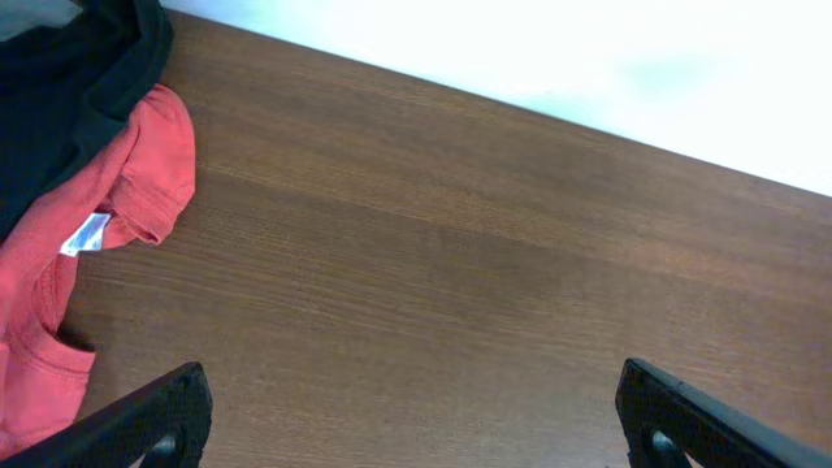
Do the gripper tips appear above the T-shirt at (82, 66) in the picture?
no

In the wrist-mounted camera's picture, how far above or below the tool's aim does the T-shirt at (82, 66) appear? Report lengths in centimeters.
up 4.7 centimetres

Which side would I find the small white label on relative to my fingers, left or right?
left

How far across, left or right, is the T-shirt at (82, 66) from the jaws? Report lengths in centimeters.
left 25.1 centimetres

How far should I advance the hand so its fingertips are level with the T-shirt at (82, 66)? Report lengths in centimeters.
approx. 26.5 centimetres

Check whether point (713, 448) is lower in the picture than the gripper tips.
yes

